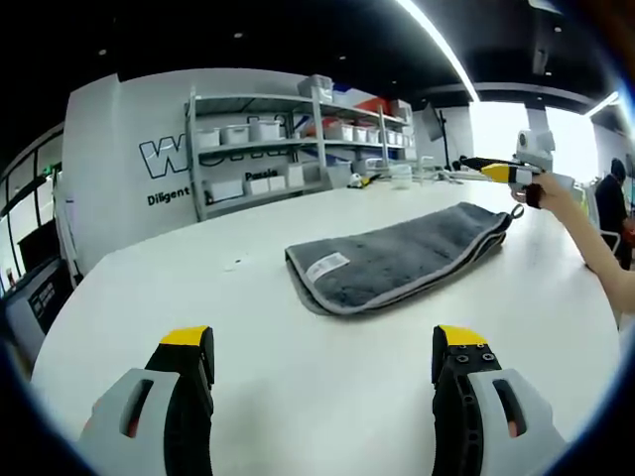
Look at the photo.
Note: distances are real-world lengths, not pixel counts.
The distance of the spot at [168, 322] from the spot at [159, 352] is about 0.6 ft.
Weighing the spot at [159, 352] against the spot at [314, 82] for camera distance, the nearer is the spot at [159, 352].
The spot at [285, 129] is more remote from the camera than the spot at [168, 322] by 8.2 ft.
The camera is separated from the spot at [260, 201] by 8.4 ft.
The spot at [181, 166] lies at roughly 6.2 ft from the camera.
Measured from the camera, the spot at [141, 210] is 5.4 ft away.
The real-world distance between the spot at [141, 210] and the spot at [181, 166] is approximately 2.2 ft.
